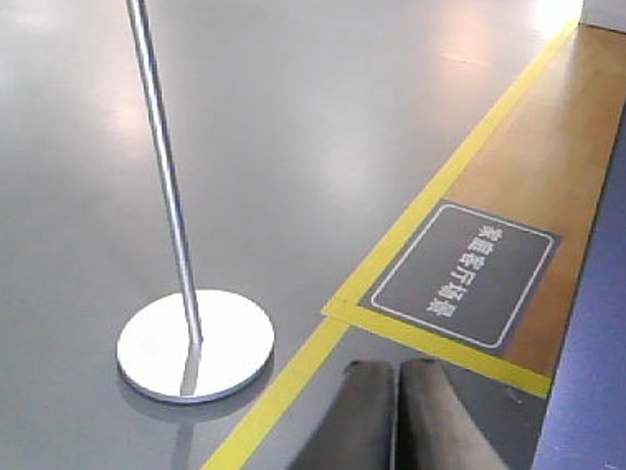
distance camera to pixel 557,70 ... 2.60m.
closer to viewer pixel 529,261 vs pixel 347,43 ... Pixel 529,261.
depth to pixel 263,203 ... 1.97m.
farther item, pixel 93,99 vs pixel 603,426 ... Pixel 93,99.
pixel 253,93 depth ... 2.46m.
